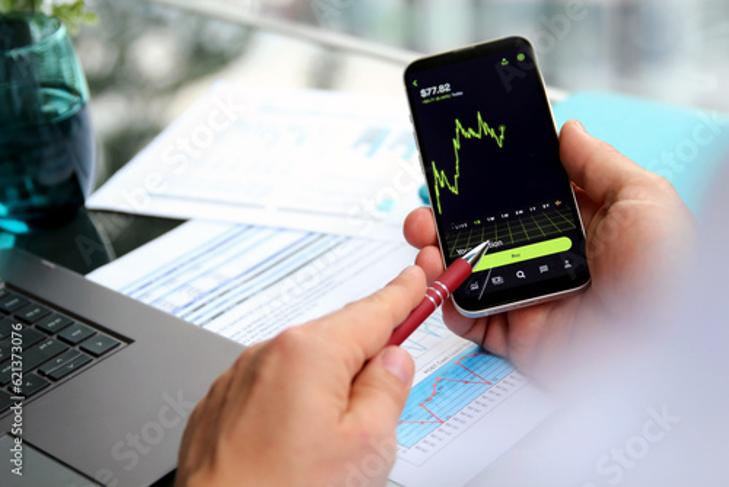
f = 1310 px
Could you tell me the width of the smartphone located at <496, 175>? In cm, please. approx. 7.6 centimeters
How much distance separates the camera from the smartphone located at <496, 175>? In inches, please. approx. 28.8 inches
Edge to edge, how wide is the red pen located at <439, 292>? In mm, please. approx. 10 millimeters
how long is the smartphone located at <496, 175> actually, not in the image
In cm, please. approx. 14.7 centimeters
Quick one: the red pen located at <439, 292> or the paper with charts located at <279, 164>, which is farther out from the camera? the paper with charts
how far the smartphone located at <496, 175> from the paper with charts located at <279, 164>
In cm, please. approx. 24.3 centimeters
